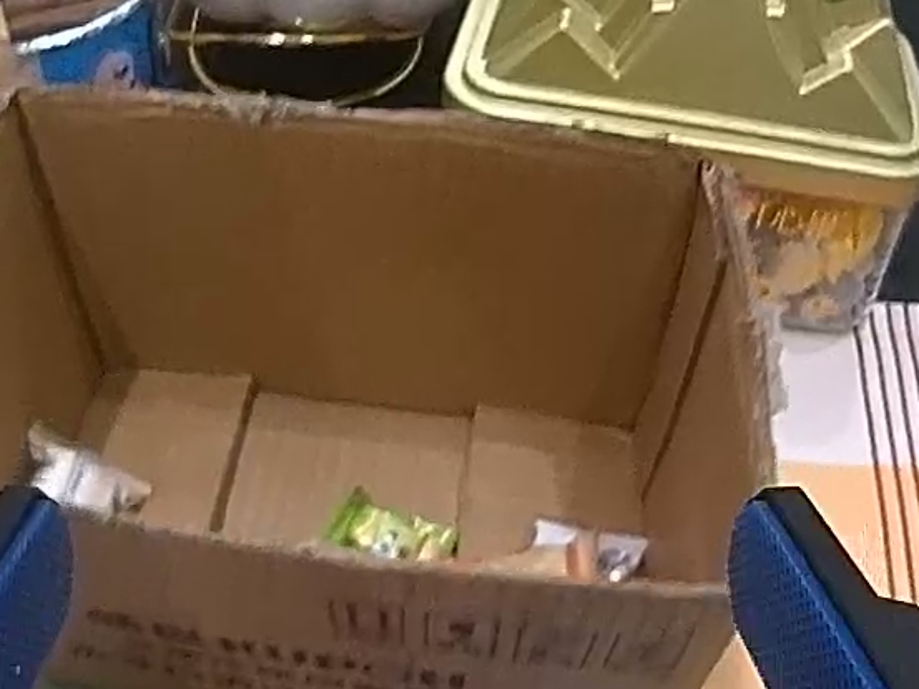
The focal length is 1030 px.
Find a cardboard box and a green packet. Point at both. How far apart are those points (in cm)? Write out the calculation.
Cardboard box: pixel (482, 326), depth ≈ 36.4 cm
Green packet: pixel (363, 520), depth ≈ 36.0 cm
Gap in the image plane ≈ 8.3 cm
Depth gap = 36.4 - 36.0 = 0.4 cm
Straight-line distance = sqrt(gap in the image plane^2 + depth gap^2) = sqrt(8.3^2 + 0.4^2) = 8.3 cm
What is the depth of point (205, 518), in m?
0.361
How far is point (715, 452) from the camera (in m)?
0.268
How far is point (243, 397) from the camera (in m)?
0.402
